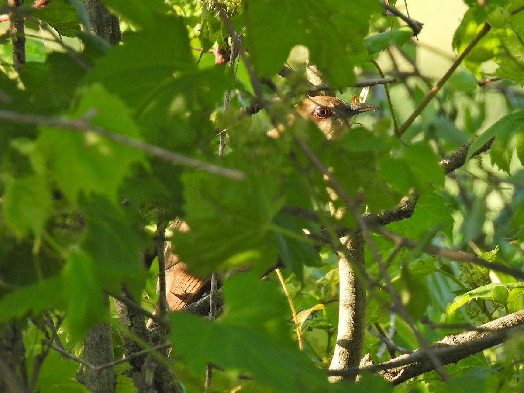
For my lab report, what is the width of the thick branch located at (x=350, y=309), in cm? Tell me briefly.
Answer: About 2 centimeters.
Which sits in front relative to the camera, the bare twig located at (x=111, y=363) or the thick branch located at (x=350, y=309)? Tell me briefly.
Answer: The bare twig is the nearer one.
